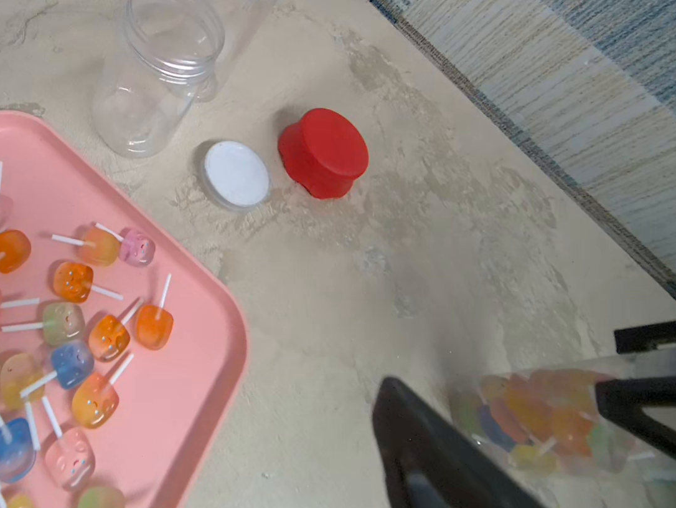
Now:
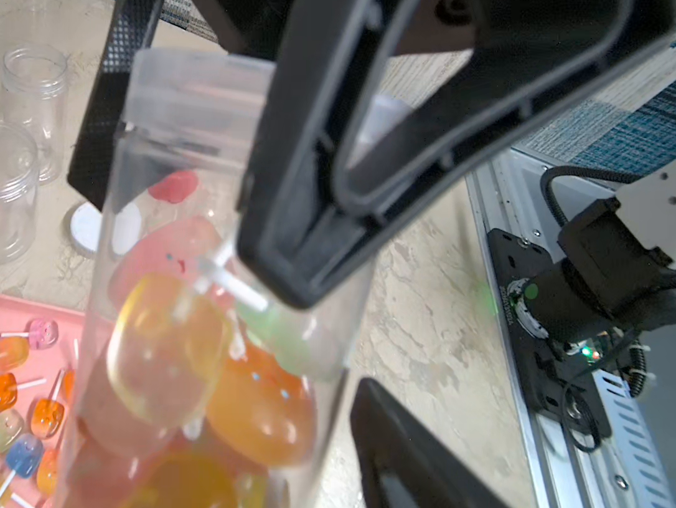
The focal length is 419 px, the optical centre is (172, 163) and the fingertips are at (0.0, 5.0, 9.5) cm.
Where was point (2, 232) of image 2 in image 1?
[135, 125]
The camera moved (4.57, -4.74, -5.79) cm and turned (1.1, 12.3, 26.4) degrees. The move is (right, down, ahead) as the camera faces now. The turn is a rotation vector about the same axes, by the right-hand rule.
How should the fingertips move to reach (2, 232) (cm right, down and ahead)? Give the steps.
In image 1: (135, 125)
Lens distortion: small, but non-square pixels can throw off triangulation
Depth by eye: about 32.3 cm
Right of the camera: about -13.1 cm
Down from the camera: about 5.0 cm
Offset = (right, down, depth) - fingertips = (-13.1, 5.0, 32.3) - (0.0, 5.0, 9.5) = (-13.1, 0.0, 22.8) cm
Between the fingers? no
